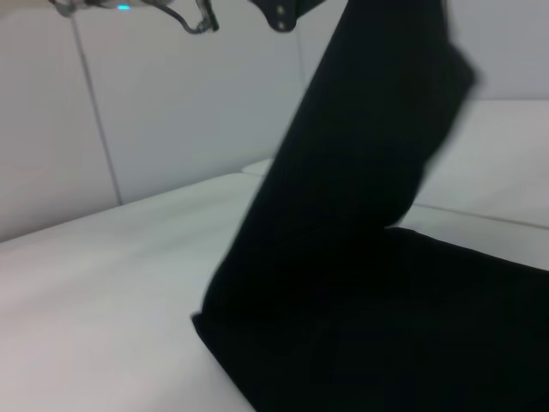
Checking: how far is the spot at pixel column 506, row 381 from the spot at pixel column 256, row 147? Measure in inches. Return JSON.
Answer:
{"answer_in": 27.1}
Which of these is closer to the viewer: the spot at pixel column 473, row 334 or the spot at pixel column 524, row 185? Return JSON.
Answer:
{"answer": "spot at pixel column 473, row 334"}
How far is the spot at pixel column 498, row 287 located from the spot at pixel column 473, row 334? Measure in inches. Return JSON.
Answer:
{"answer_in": 2.6}
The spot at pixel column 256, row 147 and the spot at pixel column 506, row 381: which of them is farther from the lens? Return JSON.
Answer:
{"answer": "spot at pixel column 256, row 147"}
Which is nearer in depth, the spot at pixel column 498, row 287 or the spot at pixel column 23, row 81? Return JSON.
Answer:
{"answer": "spot at pixel column 498, row 287"}
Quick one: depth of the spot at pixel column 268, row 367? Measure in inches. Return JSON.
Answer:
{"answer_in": 12.8}
